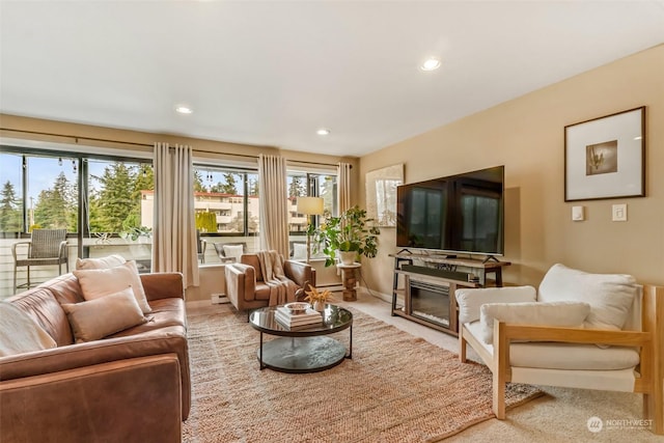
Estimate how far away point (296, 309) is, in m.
2.531
